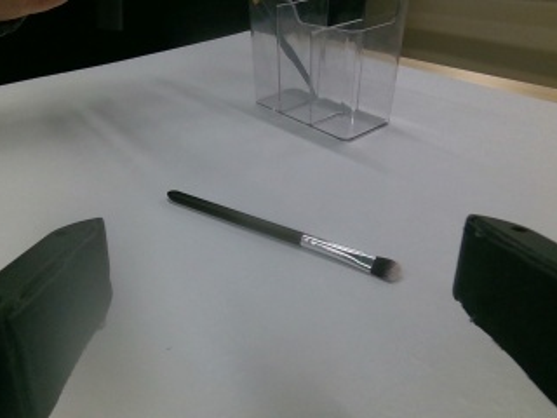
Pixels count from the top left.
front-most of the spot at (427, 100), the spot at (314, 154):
spot at (314, 154)
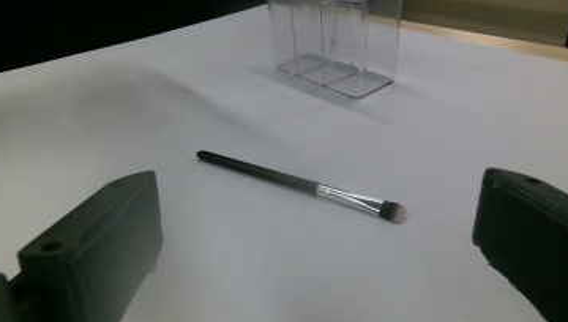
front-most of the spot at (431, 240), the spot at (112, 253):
spot at (112, 253)
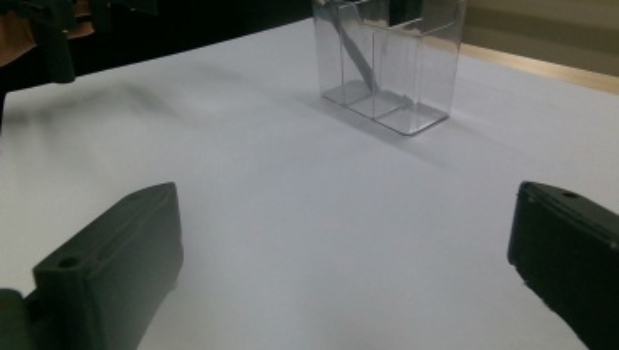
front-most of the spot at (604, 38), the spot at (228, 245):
spot at (228, 245)
